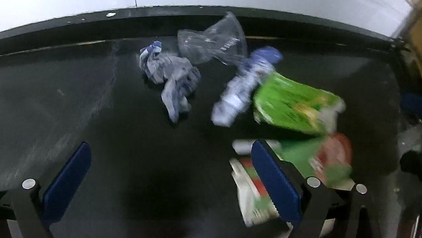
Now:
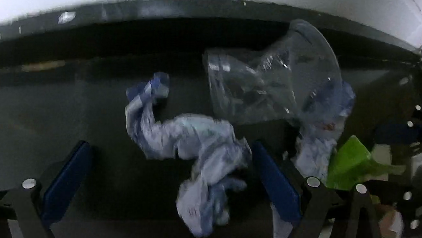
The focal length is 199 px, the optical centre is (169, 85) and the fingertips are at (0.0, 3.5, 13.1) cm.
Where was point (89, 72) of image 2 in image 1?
[120, 45]
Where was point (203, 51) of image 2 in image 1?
[177, 31]
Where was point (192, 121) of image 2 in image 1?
[169, 57]
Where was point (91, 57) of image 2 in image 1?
[122, 37]
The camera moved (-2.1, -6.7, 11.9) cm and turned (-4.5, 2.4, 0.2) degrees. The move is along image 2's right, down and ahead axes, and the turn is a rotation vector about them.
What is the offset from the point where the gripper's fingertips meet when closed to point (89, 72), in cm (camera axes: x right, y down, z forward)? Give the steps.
Match in image 1: (120, 45)
Lens distortion: small
Corrected for the turn = (120, 45) rotated by (4.5, -2.4, -0.2) degrees = (110, 28)
Parallax in y = 28 - 72 = -44 px
Pixels from centre = 28 - 85 = -57 px
Depth = (focal length × move down - pixels from centre × move ahead) / parallax = (199 × (-6.7) - (-57) × 11.9) / (-44) = (-1333.3 - (-678.3)) / (-44) = -655 / (-44) = 14.9 cm
Right of the camera ≈ -6.3 cm
Down from the camera ≈ -1.1 cm
Offset = (right, down, depth) - fingertips = (-6.3, -1.1, 14.9) - (0.0, 3.5, 13.1) = (-6.3, -4.6, 1.8) cm
Would the fingertips close on that exact spot? no
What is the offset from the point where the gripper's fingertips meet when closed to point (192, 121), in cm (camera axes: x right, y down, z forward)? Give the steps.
Match in image 1: (169, 57)
Lens distortion: small
Corrected for the turn = (169, 57) rotated by (4.5, -2.4, -0.2) degrees = (160, 41)
Parallax in y = 41 - 121 = -80 px
Pixels from centre = 41 - 85 = -44 px
Depth = (focal length × move down - pixels from centre × move ahead) / parallax = (199 × (-6.7) - (-44) × 11.9) / (-80) = (-1333.3 - (-523.6)) / (-80) = -809.7 / (-80) = 10.1 cm
Right of the camera = (x - centre x) × depth / focal length = (192 - 169) × 10.1 / 199 = 1.2 cm
Down from the camera = (y - centre y) × depth / focal length = (121 - 85) × 10.1 / 199 = 1.8 cm
Offset = (right, down, depth) - fingertips = (1.2, 1.8, 10.1) - (0.0, 3.5, 13.1) = (1.2, -1.7, -3.0) cm
Would the fingertips close on that exact spot? no
